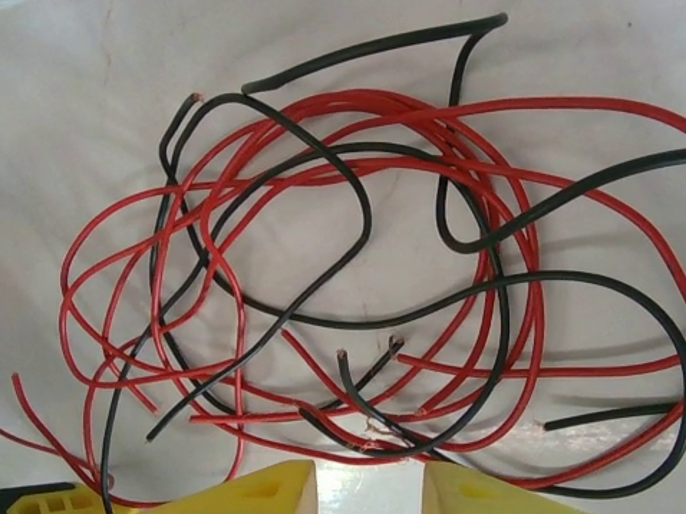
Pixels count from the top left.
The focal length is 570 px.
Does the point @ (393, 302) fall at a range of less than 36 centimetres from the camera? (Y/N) Y
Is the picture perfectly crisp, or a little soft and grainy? It is a little soft and grainy.
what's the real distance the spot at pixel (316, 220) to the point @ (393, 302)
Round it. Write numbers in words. five centimetres
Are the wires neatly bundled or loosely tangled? They are loosely tangled.
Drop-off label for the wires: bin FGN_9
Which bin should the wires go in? The wires should go in bin FGN_9.
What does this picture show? Several red and black wires lie in loops on a pale surface, with yellow gripper fingers at the bottom edge.
